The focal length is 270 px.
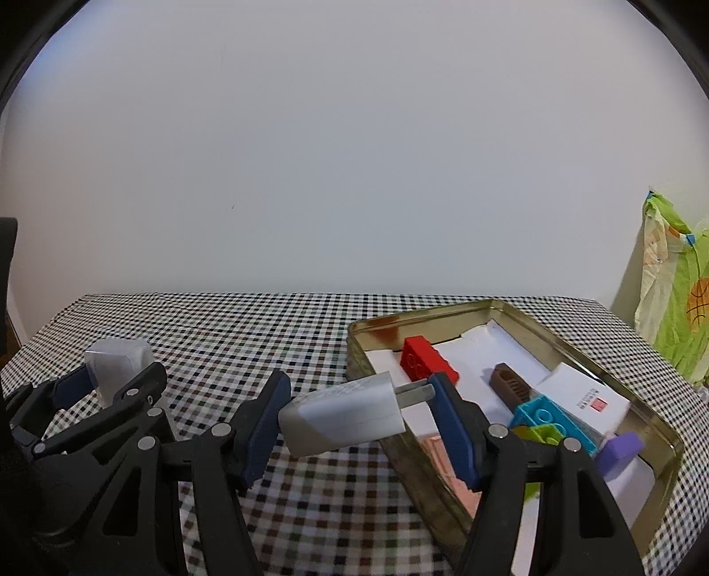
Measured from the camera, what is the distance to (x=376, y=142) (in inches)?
12.84

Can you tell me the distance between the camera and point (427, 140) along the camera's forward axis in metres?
0.323

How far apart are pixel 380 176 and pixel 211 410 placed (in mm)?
345

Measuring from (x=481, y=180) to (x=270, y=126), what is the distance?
31.4 cm

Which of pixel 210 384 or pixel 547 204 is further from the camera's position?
pixel 547 204

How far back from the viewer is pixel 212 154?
327 mm

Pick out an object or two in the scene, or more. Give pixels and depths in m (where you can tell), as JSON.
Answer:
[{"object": "green printed bag", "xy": [674, 293]}, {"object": "metal prongs", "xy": [414, 391], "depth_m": 0.110}, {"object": "gold tin", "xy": [496, 306], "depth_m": 0.288}, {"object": "white charger plug", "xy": [346, 417], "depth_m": 0.098}]

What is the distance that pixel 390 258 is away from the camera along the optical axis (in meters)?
0.407

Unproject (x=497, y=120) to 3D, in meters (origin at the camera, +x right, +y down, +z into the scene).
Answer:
(0.206, -0.268, 0.299)

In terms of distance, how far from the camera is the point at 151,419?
7.6 cm

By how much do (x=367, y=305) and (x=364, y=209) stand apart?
138 millimetres

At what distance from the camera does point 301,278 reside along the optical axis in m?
0.421

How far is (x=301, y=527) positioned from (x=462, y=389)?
174mm

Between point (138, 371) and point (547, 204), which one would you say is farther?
point (547, 204)

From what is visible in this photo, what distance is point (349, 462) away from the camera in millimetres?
173

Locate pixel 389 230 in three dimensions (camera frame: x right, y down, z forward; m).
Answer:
(0.047, -0.104, 0.386)

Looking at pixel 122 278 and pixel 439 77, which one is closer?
pixel 439 77

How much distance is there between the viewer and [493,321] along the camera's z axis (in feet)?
0.962
